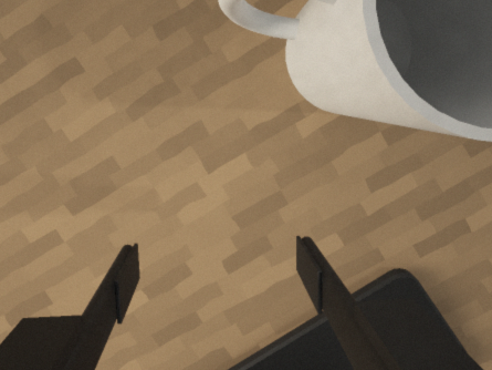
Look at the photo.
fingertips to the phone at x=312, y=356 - 0.121m
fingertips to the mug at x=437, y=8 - 0.148m
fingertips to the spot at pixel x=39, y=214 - 0.132m
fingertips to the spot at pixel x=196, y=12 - 0.130m
